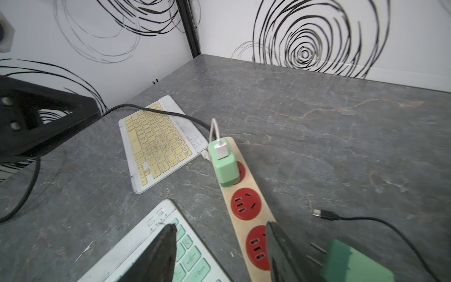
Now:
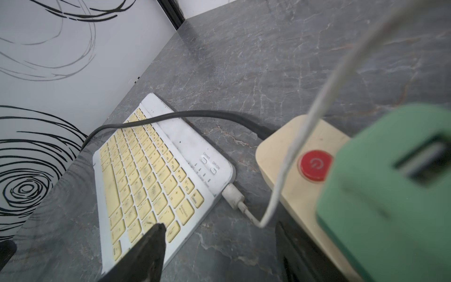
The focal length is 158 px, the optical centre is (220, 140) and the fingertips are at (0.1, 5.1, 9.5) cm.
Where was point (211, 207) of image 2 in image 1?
[194, 157]
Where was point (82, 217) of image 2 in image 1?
[110, 153]
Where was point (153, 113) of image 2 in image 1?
[169, 108]
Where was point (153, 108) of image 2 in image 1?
[169, 106]
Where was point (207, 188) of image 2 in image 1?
[195, 149]
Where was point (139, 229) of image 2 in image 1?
[155, 161]
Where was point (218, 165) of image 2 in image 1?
[202, 141]
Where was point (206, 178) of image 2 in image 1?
[195, 145]
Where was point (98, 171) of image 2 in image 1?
[124, 131]
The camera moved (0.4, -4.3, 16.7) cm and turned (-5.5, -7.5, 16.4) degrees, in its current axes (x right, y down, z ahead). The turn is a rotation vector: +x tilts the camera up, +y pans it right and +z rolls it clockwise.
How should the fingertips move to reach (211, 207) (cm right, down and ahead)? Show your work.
Same point in image 1: (194, 157)
Lens distortion: small
Corrected for the turn = (194, 157) rotated by (5.5, 7.5, -16.4) degrees = (218, 145)
Disparity in y = 145 - 207 = -62 px
Pixels from centre = 145 - 140 = 5 px
Depth = (focal length × move down - pixels from centre × move ahead) / disparity = (158 × (-4.3) - 5 × 16.7) / (-62) = (-679.4 - 83.5) / (-62) = -762.9 / (-62) = 12.3 cm
Right of the camera ≈ -0.7 cm
Down from the camera ≈ 4.9 cm
Offset = (right, down, depth) - fingertips = (-0.7, 4.9, 12.3) - (0.1, 5.1, 9.5) = (-0.8, -0.2, 2.8) cm
Between the fingers? no
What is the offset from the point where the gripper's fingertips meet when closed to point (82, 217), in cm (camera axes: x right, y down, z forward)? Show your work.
Same point in image 1: (110, 153)
Lens distortion: small
Corrected for the turn = (110, 153) rotated by (5.5, 7.5, -16.4) degrees = (144, 163)
Disparity in x = 144 - 82 = 62 px
Pixels from centre = 144 - 220 = -76 px
Depth = (focal length × move right - pixels from centre × move ahead) / disparity = (158 × 0.4 - (-76) × 16.7) / 62 = (63.2 - (-1269.2)) / 62 = 1332.4 / 62 = 21.5 cm
Right of the camera ≈ -18.9 cm
Down from the camera ≈ 9.8 cm
Offset = (right, down, depth) - fingertips = (-18.9, 9.8, 21.5) - (0.1, 5.1, 9.5) = (-19.0, 4.7, 12.0) cm
Between the fingers? no
